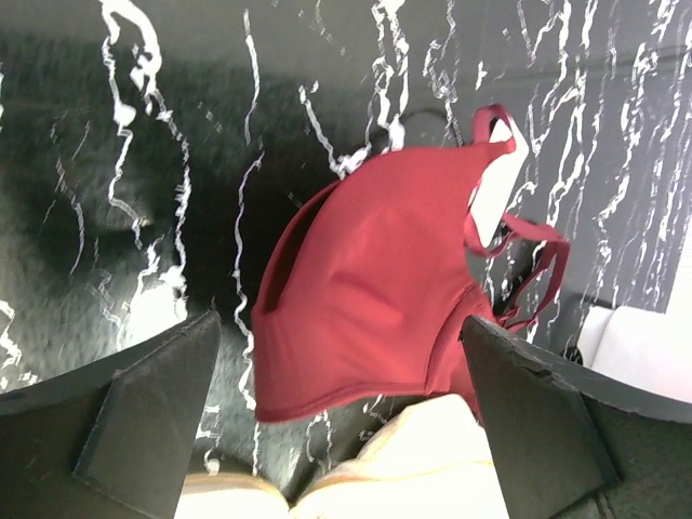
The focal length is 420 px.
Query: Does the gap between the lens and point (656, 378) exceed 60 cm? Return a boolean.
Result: False
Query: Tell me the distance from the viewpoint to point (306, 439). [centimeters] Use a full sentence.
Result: Point (306, 439) sits 25.8 cm from the camera.
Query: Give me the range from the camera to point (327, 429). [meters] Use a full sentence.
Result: In this image, the depth of point (327, 429) is roughly 0.266 m.
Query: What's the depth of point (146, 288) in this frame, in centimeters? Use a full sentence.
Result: Point (146, 288) sits 18.1 cm from the camera.
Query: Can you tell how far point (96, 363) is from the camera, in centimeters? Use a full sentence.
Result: The range from the camera to point (96, 363) is 9.1 cm.
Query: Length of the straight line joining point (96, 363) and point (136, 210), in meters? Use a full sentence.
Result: The straight-line distance between point (96, 363) and point (136, 210) is 0.097 m.
